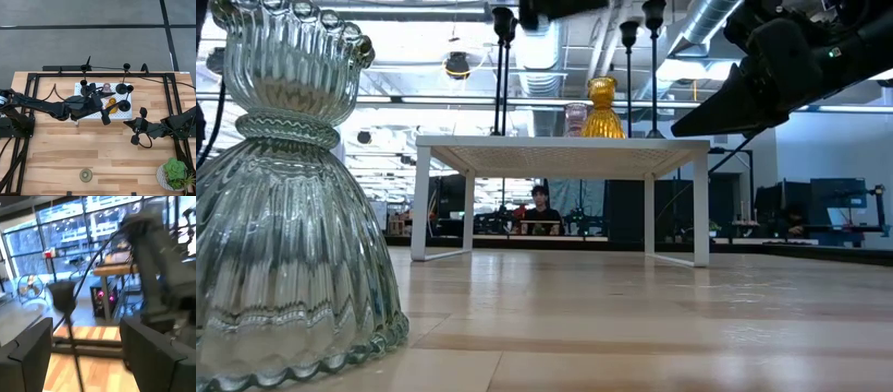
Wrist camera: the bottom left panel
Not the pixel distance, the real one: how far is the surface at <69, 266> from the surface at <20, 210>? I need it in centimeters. 205.4
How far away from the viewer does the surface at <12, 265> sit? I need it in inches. 195.5
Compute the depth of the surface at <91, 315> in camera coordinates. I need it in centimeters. 284.9
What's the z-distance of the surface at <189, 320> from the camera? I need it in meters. 0.250
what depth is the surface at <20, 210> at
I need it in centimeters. 455.1
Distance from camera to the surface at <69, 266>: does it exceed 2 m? Yes
